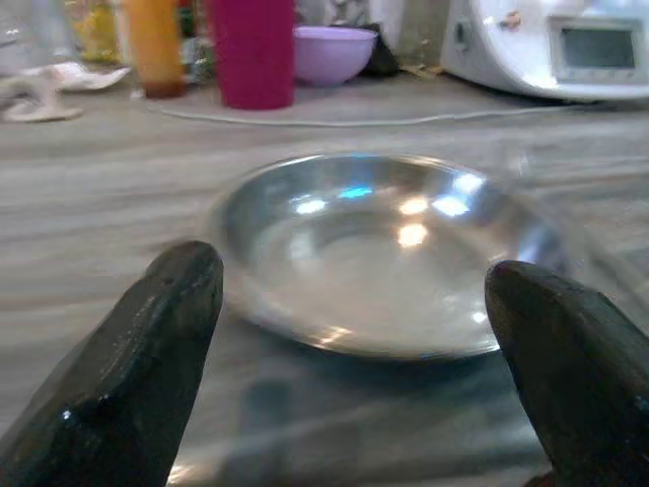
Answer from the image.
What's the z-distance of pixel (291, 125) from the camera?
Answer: 40 cm
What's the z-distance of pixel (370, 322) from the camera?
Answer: 17 cm
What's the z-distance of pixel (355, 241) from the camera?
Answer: 21 cm
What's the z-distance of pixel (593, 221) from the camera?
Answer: 25 cm
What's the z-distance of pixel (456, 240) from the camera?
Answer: 21 cm
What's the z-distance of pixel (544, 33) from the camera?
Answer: 48 cm
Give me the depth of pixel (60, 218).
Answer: 23 cm
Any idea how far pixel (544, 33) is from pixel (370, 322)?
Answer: 48 cm
